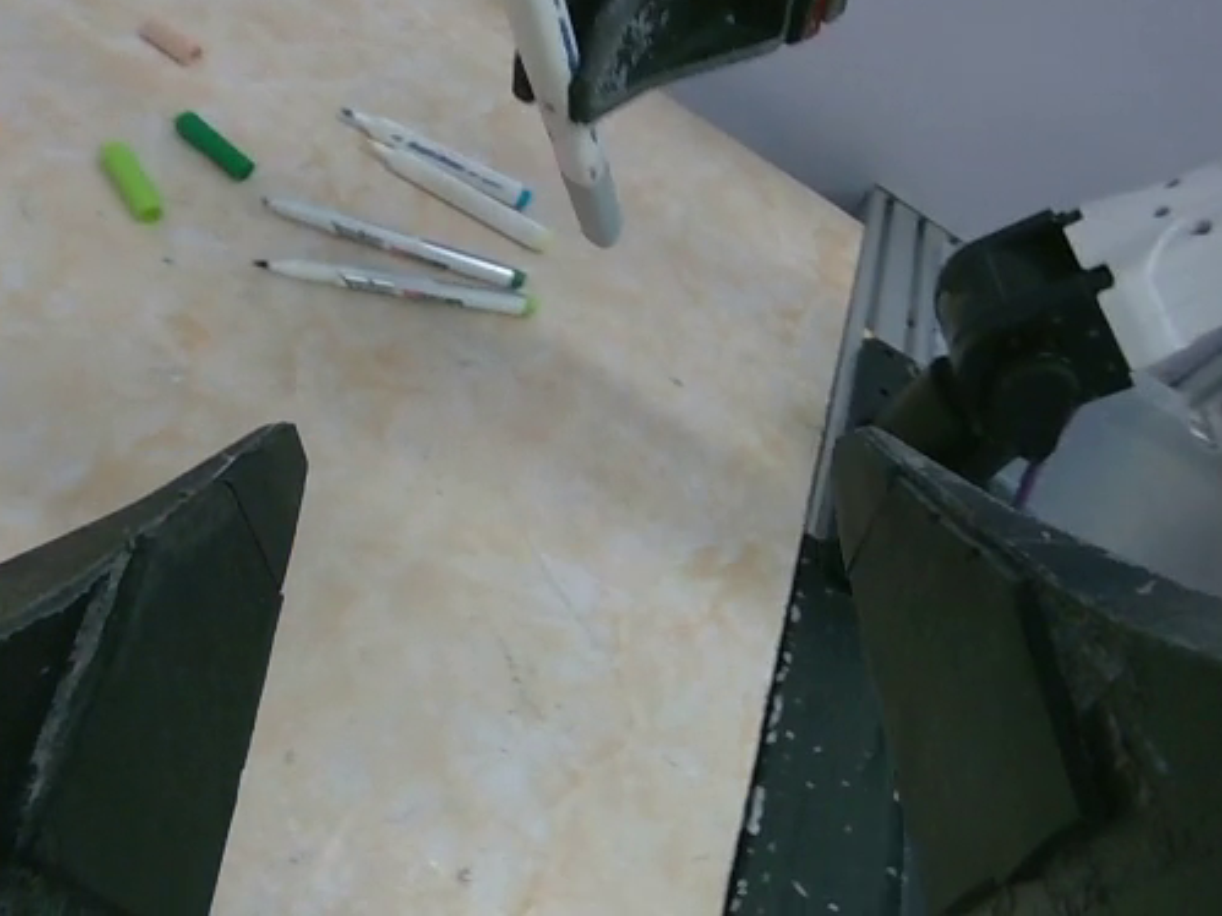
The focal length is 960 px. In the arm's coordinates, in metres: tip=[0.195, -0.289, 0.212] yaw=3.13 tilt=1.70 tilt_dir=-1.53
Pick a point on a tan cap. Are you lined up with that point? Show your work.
Tan cap: pixel (167, 45)
Where the gripper would land if lowered straight down: (303, 871)
Error right in the picture ≈ -0.153 m
Error up in the picture ≈ 0.359 m
Picture right, in the arm's axes = (cos(yaw), sin(yaw)) = (cos(3.13), sin(3.13)) = (-1.000, 0.012)
Picture up, in the arm's axes = (-sin(yaw), cos(yaw)) = (-0.012, -1.000)
Move = error right × picture right + error up × picture up = -0.153 × (-1.000, 0.012) + 0.359 × (-0.012, -1.000) = (0.149, -0.361) m
Goal = tip + move = (0.195, -0.289) + (0.149, -0.361) = (0.344, -0.650) m
Length of the move = √(0.149² + (-0.361)²) = 0.391 m
Lined up (within 0.02 m)? 0.391 ≥ 0.02, so no
